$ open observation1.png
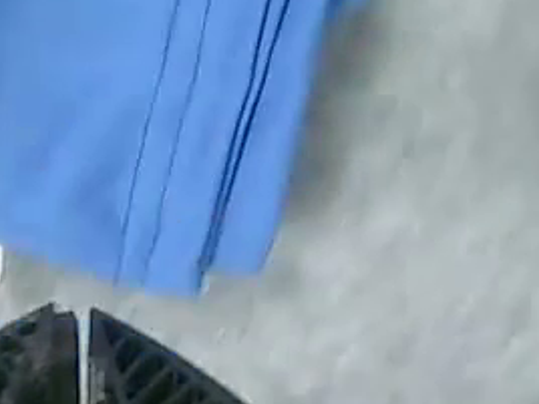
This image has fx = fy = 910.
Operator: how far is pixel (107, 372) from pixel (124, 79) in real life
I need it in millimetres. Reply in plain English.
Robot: Roughly 94 mm in a straight line.
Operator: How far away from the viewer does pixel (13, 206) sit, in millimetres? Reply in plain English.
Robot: I'd estimate 209 mm.
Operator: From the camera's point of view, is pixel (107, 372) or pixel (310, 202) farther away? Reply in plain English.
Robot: It would be pixel (310, 202).
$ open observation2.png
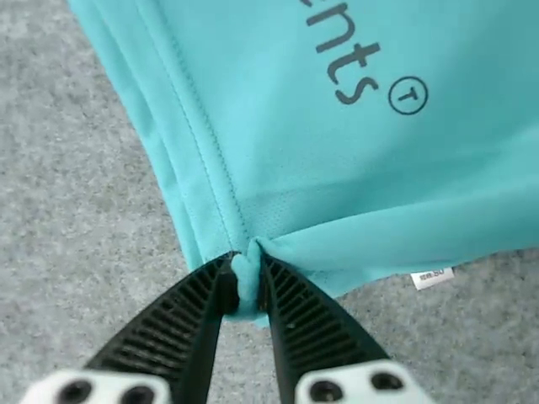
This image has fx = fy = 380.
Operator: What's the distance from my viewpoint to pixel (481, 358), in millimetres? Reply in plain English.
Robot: 145 mm.
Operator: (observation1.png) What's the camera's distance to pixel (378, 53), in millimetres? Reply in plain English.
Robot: Depth: 219 mm.
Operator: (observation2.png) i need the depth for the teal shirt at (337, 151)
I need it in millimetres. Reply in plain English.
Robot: I'd estimate 132 mm.
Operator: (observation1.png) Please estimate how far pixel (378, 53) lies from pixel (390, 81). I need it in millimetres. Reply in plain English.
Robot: My estimate is 7 mm.
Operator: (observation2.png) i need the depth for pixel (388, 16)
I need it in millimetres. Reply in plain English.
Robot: Its depth is about 125 mm.
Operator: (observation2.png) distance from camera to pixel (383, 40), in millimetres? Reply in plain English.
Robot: Somewhere near 127 mm.
